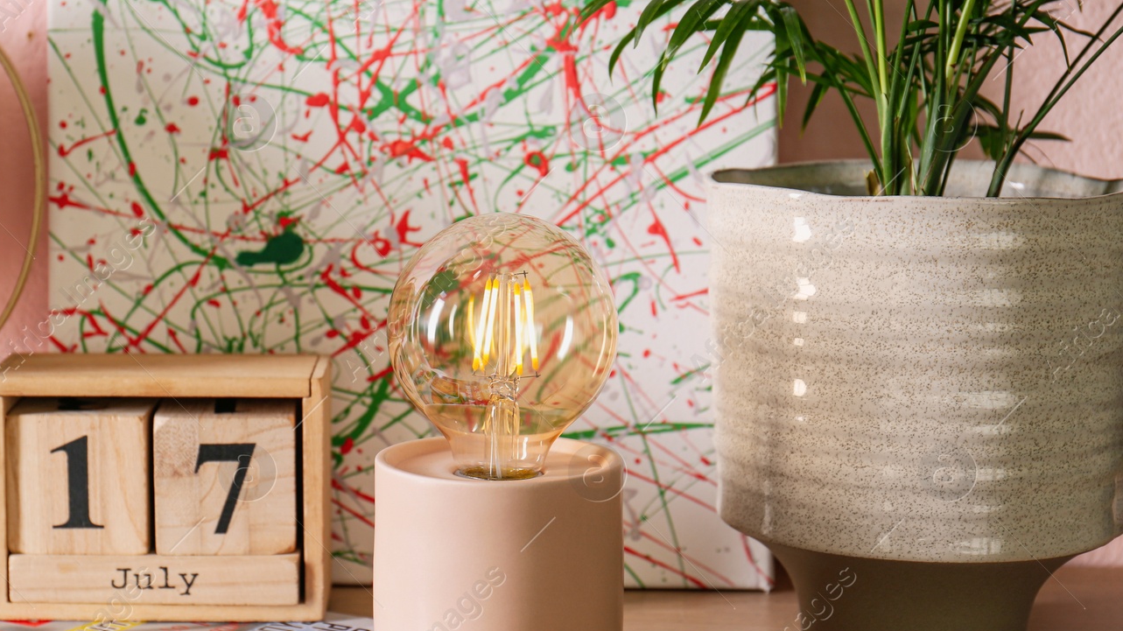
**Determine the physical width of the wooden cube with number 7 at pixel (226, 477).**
Roughly 5.9cm.

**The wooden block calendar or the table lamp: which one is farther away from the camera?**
The wooden block calendar.

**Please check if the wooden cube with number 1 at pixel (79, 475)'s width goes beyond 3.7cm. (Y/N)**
Y.

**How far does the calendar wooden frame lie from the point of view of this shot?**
Roughly 79.9cm.

